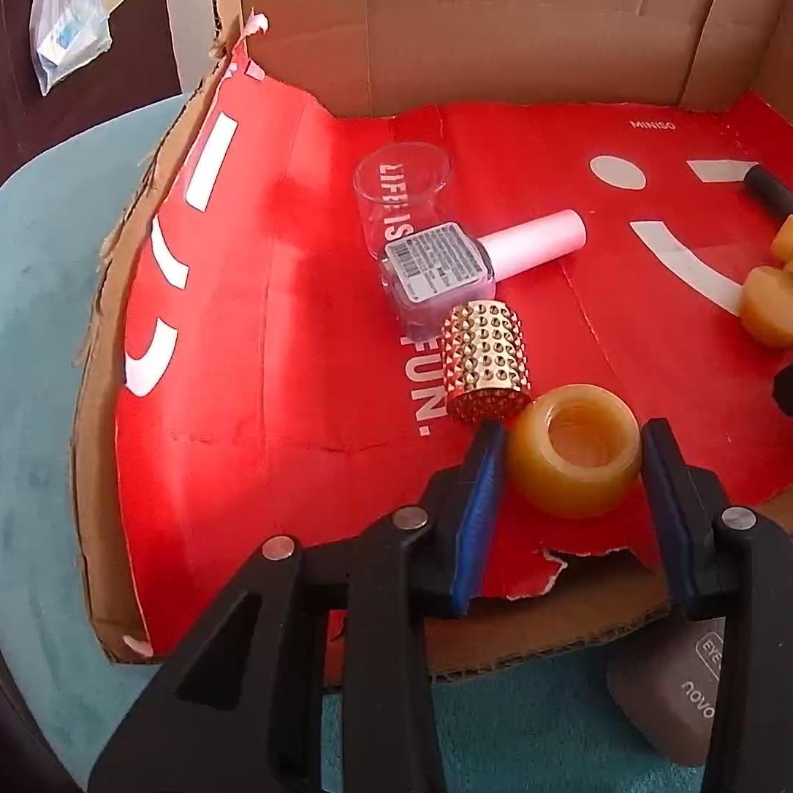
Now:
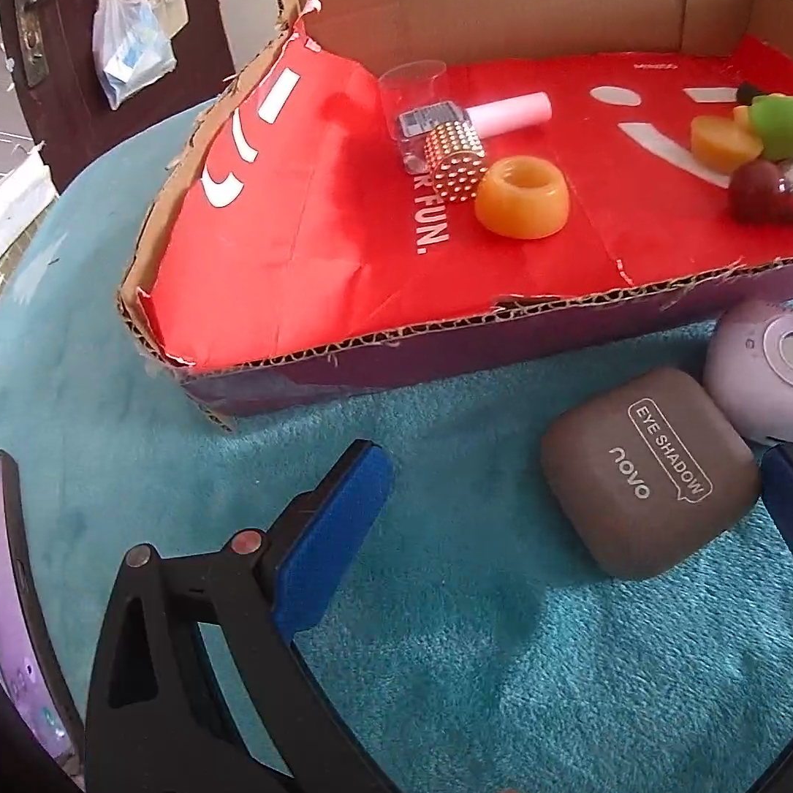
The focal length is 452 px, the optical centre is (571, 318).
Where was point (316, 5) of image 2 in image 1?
[263, 24]
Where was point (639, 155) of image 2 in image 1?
[658, 275]
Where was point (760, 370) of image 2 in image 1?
out of view
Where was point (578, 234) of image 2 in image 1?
hidden
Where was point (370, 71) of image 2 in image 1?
[327, 107]
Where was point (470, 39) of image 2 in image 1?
[447, 76]
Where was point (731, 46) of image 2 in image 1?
[731, 102]
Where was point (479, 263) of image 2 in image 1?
hidden
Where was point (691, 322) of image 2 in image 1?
hidden
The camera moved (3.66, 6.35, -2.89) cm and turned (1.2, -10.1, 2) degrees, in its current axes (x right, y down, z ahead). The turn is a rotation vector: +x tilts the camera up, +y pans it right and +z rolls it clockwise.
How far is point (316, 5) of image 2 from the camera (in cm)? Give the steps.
Match in image 1: (263, 24)
Lens distortion: too large to triangulate
Depth ≈ 19.2 cm
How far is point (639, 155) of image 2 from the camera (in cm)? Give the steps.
Match in image 1: (658, 275)
Lens distortion: too large to triangulate
Depth ≈ 21.0 cm
